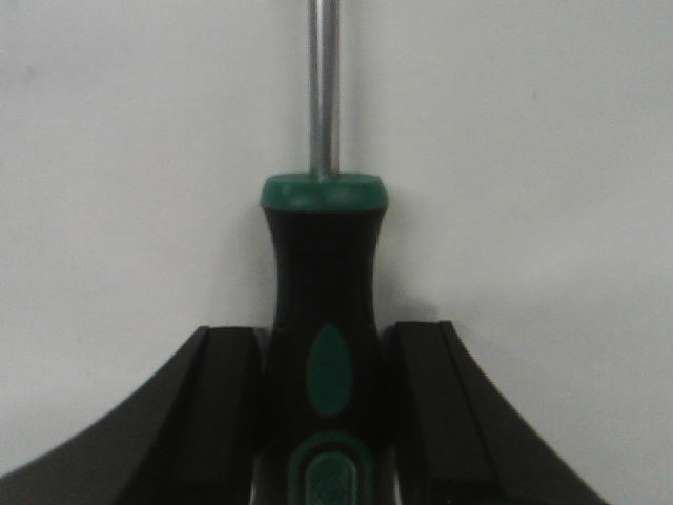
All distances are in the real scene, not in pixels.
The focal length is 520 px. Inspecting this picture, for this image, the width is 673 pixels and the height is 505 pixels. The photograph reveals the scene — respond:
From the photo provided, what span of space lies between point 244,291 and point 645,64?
0.102 metres

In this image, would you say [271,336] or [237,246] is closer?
[271,336]

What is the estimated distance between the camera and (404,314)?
0.414 feet

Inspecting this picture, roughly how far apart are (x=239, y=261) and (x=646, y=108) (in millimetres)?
97

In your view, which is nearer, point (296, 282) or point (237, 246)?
point (296, 282)

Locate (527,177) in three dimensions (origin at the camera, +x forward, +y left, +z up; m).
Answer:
(0.119, -0.046, 0.012)

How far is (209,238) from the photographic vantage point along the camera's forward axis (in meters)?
0.123

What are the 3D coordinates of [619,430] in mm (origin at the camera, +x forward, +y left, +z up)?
(127, -72, -49)

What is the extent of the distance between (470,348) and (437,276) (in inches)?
0.83

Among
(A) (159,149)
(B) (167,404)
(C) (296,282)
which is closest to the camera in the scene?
(B) (167,404)

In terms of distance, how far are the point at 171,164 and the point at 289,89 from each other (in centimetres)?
3.2

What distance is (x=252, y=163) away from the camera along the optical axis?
0.387ft

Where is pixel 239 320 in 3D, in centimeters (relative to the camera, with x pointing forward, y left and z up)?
(12.5, 2.0, -2.2)

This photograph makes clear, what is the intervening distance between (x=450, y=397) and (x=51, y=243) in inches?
3.79

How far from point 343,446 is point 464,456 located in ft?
0.102

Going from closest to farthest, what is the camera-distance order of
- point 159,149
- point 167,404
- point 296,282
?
point 167,404 < point 296,282 < point 159,149

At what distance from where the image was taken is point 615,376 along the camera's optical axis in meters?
0.125

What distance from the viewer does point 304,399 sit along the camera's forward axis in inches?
3.78

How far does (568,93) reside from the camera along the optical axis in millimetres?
114

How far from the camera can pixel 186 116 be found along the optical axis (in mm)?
117

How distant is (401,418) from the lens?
0.301 feet

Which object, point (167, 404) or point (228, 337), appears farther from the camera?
point (228, 337)

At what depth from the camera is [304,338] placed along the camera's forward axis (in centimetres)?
9.7
